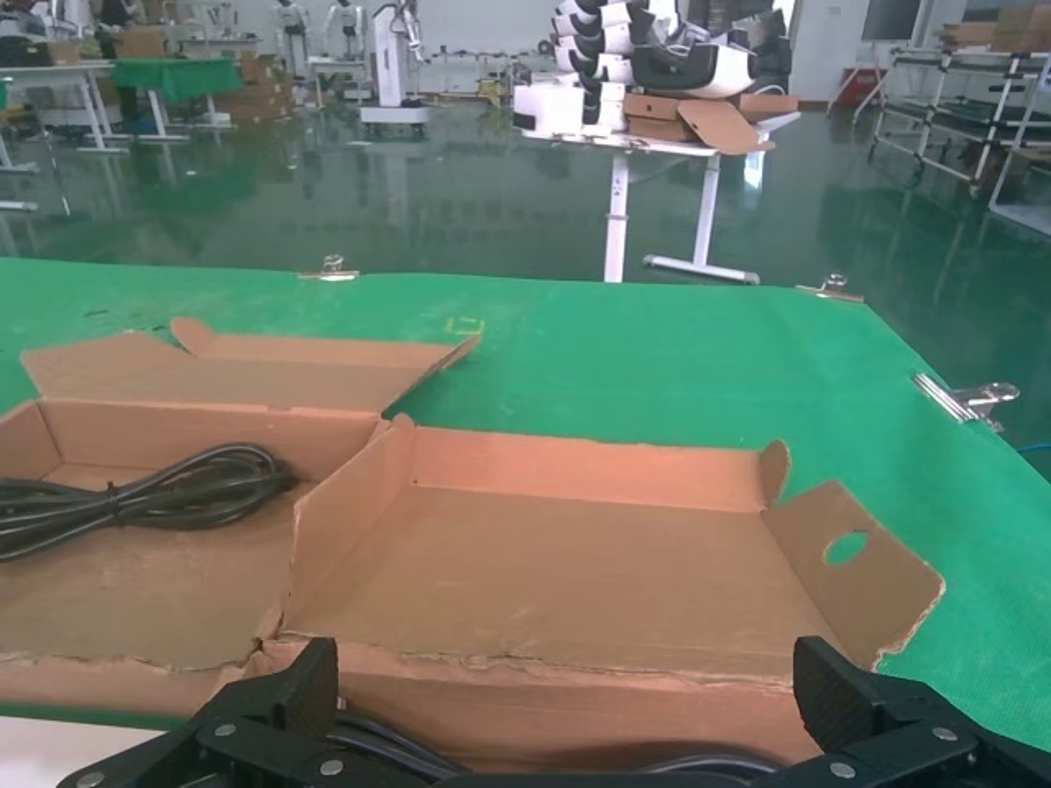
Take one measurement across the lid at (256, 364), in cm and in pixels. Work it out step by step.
Real size ≈ 30.1 cm
Edges: (22, 355), (435, 371)
Apparent size = √((435 − 22)² + (371 − 355)²) = 413 px
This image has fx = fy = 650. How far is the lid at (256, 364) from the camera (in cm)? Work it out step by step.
Depth = focal length × real size ÷ apparent size = 650 × 30.1 ÷ 413 = 47.4 cm
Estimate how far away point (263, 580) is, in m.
0.352
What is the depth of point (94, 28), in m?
4.566
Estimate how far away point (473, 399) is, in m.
0.515
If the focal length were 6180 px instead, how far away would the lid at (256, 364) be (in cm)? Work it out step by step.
Depth = focal length × real size ÷ apparent size = 6180 × 30.1 ÷ 413 = 450.4 cm
